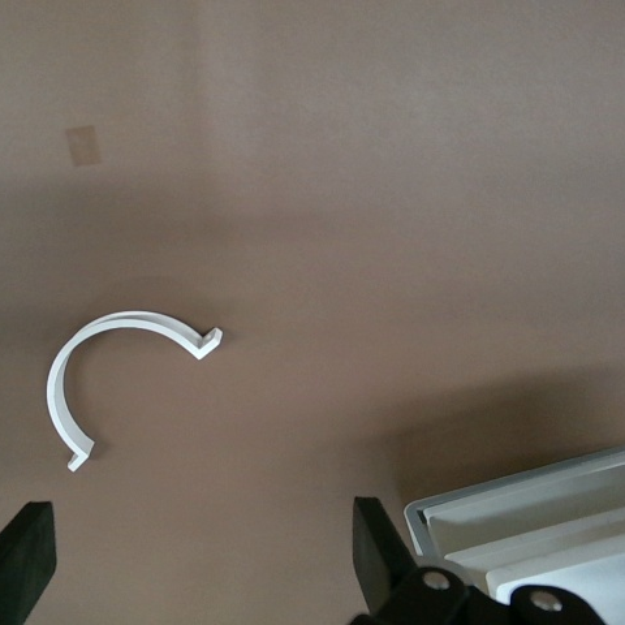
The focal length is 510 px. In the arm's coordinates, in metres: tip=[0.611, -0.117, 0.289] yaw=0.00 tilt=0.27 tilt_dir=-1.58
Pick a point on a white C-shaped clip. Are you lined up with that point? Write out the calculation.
White C-shaped clip: at (59, 388)
Spot straight below the gripper: (226, 272)
Offset right in the picture ≈ -0.158 m
Offset up in the picture ≈ -0.105 m
Picture right, in the arm's axes = (cos(yaw), sin(yaw)) = (cos(0.00), sin(0.00)) = (1.000, 0.000)
Picture up, in the arm's axes = (-sin(yaw), cos(yaw)) = (0.000, 1.000)
Move = offset right · picture right + offset up · picture up = -0.158 · (1.000, 0.000) + (-0.105) · (0.000, 1.000) = (-0.158, -0.105) m
New position = tip + move = (0.611, -0.117) + (-0.158, -0.105) = (0.453, -0.222) m
Length of the move = √((-0.158)² + (-0.105)²) = 0.190 m
Lined up (within 0.02 m)? 0.190 ≥ 0.02, so no
